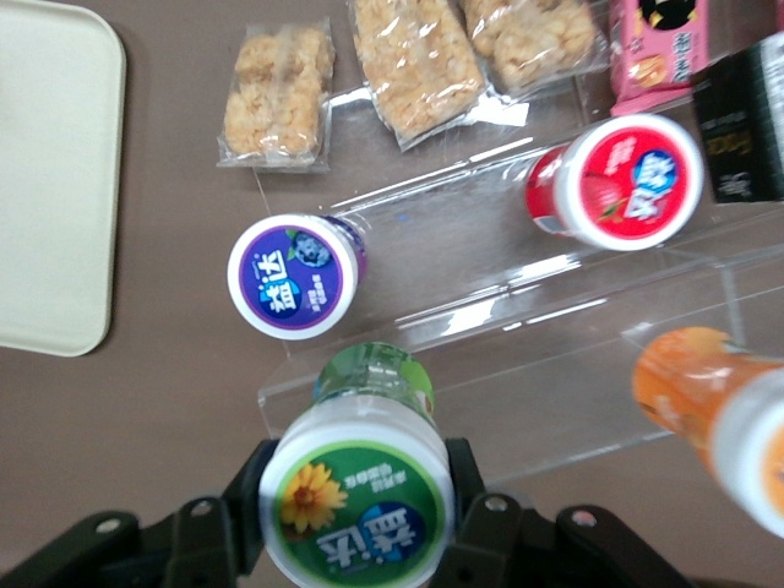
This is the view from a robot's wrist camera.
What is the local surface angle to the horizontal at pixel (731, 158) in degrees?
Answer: around 90°
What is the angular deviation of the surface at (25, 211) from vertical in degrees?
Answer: around 89°
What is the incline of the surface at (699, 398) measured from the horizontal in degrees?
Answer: around 83°
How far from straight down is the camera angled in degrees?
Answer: around 9°
